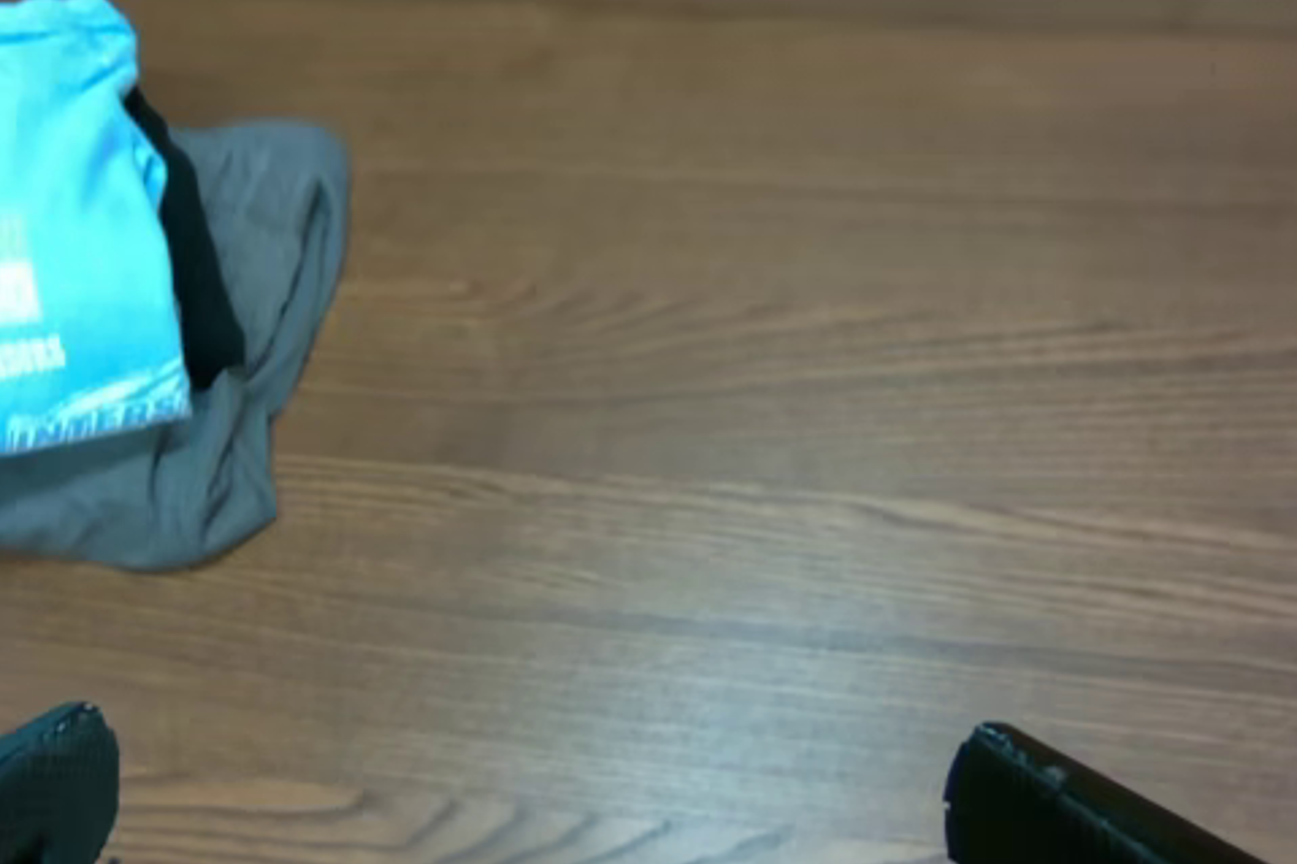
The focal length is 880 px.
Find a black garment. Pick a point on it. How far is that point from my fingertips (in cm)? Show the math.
Where the fingertips would meet: at (530, 756), depth ≈ 9.5 cm
Black garment: at (215, 345), depth ≈ 42.6 cm
Ahead = object depth - fingertip depth = 42.6 - 9.5 = 33.1 cm
Right of the fingertips ≈ -15.6 cm
Down from the fingertips ≈ -8.2 cm
Straight-line distance = √(ahead² + right² + down²) = √(33.1² + (-15.6)² + (-8.2)²) = 37.5 cm
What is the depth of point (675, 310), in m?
0.504
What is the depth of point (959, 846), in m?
0.094
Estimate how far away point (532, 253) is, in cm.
52.5
